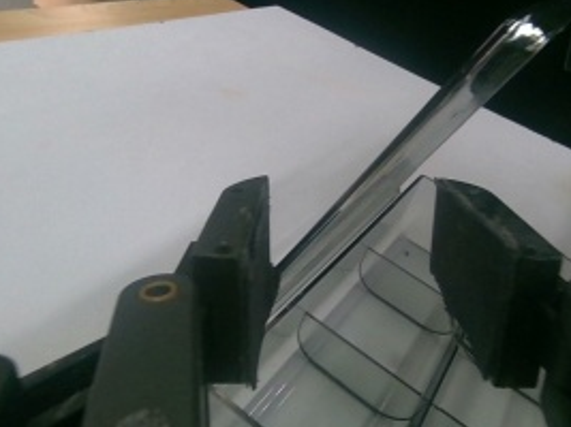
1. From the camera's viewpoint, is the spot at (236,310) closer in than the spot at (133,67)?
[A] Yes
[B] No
[A] Yes
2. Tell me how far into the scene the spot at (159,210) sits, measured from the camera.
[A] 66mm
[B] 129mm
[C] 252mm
[C] 252mm
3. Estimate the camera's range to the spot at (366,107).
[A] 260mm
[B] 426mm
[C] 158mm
[B] 426mm
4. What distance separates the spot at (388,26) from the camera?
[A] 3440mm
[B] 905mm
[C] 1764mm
[B] 905mm
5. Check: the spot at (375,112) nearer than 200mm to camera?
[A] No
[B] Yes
[A] No
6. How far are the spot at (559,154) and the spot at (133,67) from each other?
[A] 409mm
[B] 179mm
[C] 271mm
[A] 409mm
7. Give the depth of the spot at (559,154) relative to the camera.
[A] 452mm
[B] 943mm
[A] 452mm
